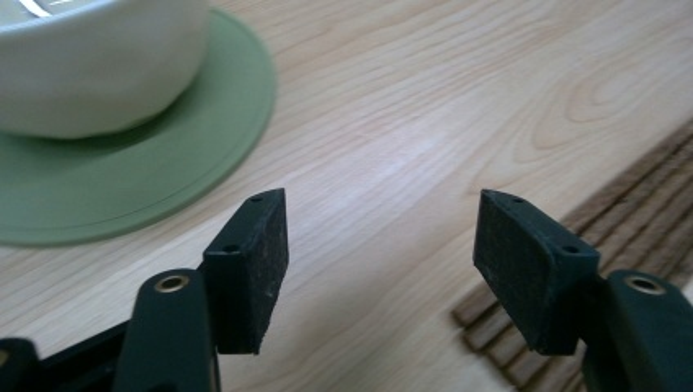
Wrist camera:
The distance from the camera to the point at 471,66 is 19.8 centimeters.
The distance between the lens and the point at 154,177 is 14.5 centimeters.
In the depth comparison of the point at 669,69 and the point at 406,250, the closer one is the point at 406,250.
The photo places the point at 432,98 at a depth of 18.3 centimeters.
Seen from the camera, the point at 509,66 lies at a depth of 20.0 centimeters.
